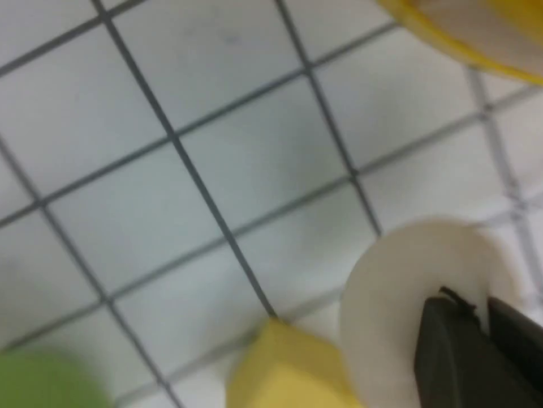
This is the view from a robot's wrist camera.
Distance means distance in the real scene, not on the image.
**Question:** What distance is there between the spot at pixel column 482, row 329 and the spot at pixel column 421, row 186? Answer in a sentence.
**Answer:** They're about 8.4 centimetres apart.

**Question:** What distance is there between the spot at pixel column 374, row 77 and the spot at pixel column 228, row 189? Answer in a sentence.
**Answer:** They're about 6.0 centimetres apart.

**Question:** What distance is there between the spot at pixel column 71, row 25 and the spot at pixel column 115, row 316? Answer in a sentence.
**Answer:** They're about 9.7 centimetres apart.

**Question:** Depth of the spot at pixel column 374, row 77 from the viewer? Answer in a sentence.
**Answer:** The camera is 16.6 centimetres from the spot at pixel column 374, row 77.

